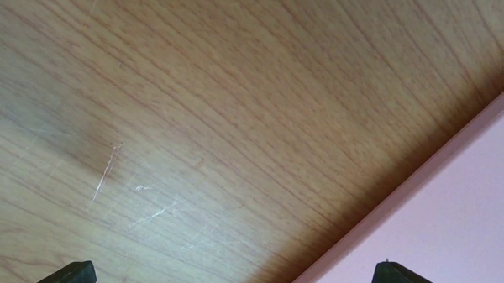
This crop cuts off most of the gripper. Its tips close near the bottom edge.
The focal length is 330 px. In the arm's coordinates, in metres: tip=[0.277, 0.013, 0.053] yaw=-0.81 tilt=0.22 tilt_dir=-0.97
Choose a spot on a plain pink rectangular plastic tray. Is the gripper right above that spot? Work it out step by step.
Plain pink rectangular plastic tray: pixel (439, 225)
Going straight down, the gripper lands at: (211, 203)
Gap right in the image ≈ 0.115 m
Gap up in the image ≈ -0.028 m
Image right, in the arm's axes = (cos(yaw), sin(yaw)) = (cos(-0.81), sin(-0.81)) = (0.689, -0.724)
Image up, in the arm's axes = (-sin(yaw), cos(yaw)) = (0.724, 0.689)
Move = gap right × image right + gap up × image up = 0.115 × (0.689, -0.724) + (-0.028) × (0.724, 0.689) = (0.059, -0.103) m
Target = tip + move = (0.277, 0.013) + (0.059, -0.103) = (0.336, -0.090) m
Distance to move = √(0.059² + (-0.103)²) = 0.119 m
Lined up (within 0.02 m)? 0.119 ≥ 0.02, so no
